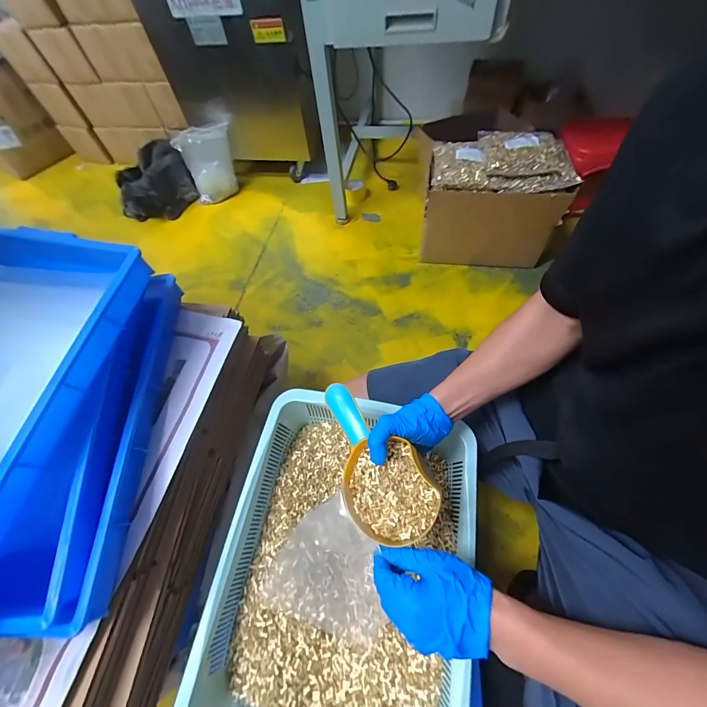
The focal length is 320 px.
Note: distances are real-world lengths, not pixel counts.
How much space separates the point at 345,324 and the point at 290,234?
0.442 meters

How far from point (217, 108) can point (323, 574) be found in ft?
5.251

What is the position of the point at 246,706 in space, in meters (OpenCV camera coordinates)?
(-0.134, 0.441, 0.396)

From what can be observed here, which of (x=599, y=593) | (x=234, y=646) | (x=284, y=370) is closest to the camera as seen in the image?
(x=599, y=593)

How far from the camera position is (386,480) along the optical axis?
14.72 inches

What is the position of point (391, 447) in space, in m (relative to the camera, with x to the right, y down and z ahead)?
(0.046, 0.115, 0.388)

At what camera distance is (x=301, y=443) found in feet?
1.787

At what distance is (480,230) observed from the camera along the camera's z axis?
2.954 ft

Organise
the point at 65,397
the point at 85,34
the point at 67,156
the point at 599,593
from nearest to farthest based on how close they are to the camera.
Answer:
the point at 599,593 < the point at 65,397 < the point at 85,34 < the point at 67,156

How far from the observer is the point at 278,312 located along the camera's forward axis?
97.2 cm

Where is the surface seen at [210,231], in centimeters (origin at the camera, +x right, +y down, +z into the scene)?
(-49.4, -42.1, 109.6)

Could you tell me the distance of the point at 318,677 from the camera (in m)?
0.408

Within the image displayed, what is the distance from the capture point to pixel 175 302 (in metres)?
0.488

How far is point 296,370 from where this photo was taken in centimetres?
86.6

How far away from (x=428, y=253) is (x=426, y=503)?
0.814m

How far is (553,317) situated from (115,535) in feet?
1.805

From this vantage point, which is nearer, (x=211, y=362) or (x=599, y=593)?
(x=599, y=593)

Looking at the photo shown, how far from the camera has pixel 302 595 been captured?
425 millimetres

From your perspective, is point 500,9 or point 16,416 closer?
point 16,416

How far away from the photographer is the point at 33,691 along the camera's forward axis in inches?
12.23

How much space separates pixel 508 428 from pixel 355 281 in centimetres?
69.6

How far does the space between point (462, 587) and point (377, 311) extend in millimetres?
755

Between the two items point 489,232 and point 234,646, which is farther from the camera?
point 489,232
